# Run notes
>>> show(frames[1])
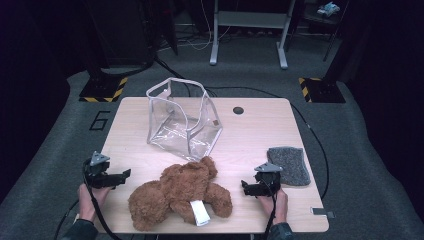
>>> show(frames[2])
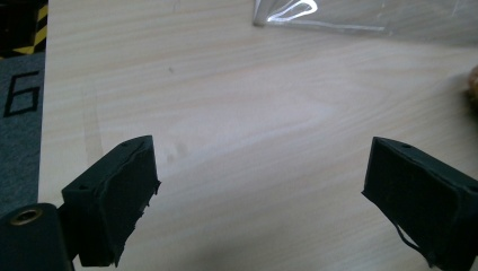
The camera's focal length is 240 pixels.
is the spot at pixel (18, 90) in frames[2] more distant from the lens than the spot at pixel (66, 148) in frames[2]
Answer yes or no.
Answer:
Yes.
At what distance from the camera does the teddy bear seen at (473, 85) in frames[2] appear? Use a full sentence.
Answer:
The distance from the camera to the teddy bear seen at (473, 85) in frames[2] is 17.7 cm.
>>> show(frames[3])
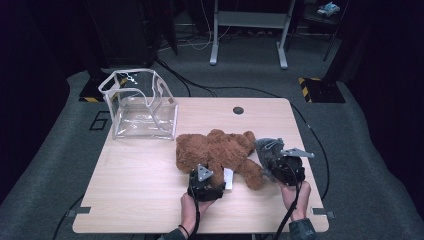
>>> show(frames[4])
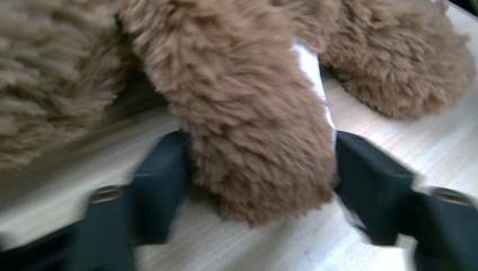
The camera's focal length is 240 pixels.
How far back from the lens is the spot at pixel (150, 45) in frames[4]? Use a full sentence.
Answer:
The z-distance from the camera to the spot at pixel (150, 45) in frames[4] is 7.7 cm.
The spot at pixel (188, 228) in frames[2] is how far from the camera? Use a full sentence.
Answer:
The spot at pixel (188, 228) in frames[2] lies at roughly 13.3 cm from the camera.
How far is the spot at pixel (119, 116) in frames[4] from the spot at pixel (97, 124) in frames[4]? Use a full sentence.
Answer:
From the spot at pixel (119, 116) in frames[4] to the spot at pixel (97, 124) in frames[4] it is 1.2 cm.
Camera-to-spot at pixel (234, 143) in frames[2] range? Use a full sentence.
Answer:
The distance from the camera to the spot at pixel (234, 143) in frames[2] is 15.9 cm.
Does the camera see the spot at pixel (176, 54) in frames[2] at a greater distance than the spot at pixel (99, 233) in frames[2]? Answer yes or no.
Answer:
Yes.
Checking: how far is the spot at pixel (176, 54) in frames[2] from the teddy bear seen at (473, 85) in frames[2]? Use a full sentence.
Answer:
The vector from the spot at pixel (176, 54) in frames[2] to the teddy bear seen at (473, 85) in frames[2] has a length of 22.3 cm.
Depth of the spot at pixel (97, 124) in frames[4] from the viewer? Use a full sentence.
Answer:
The spot at pixel (97, 124) in frames[4] is at a depth of 12.7 cm.
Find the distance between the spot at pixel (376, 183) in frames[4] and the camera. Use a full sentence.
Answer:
The camera sees the spot at pixel (376, 183) in frames[4] at a depth of 6.7 cm.
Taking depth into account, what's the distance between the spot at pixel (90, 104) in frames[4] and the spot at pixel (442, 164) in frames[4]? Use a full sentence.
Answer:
The real-world distance between the spot at pixel (90, 104) in frames[4] and the spot at pixel (442, 164) in frames[4] is approximately 19.7 cm.
